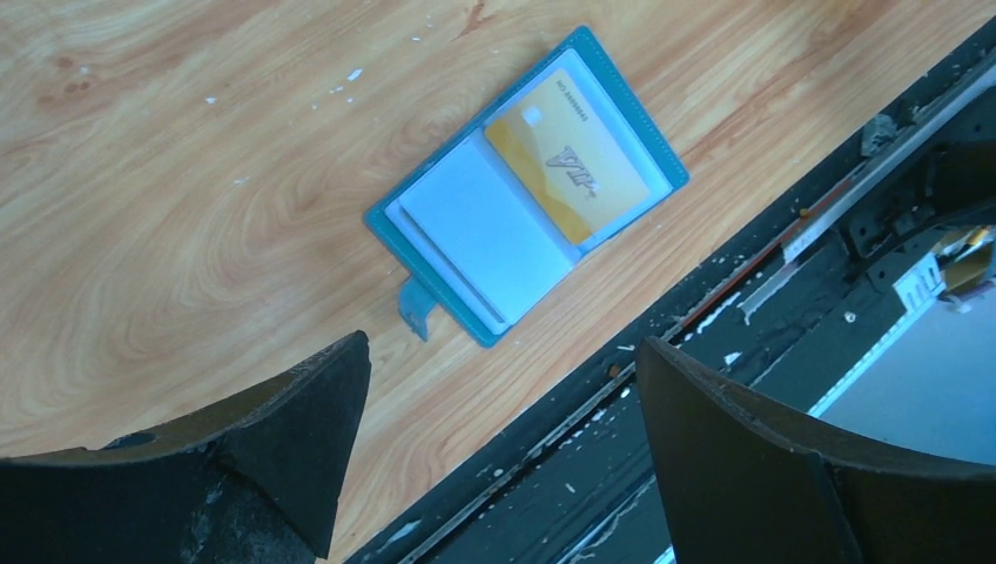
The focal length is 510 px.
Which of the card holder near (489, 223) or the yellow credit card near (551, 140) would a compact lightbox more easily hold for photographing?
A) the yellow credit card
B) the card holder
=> A) the yellow credit card
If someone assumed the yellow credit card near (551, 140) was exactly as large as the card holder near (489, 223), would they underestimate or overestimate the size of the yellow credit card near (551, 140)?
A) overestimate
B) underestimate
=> A) overestimate
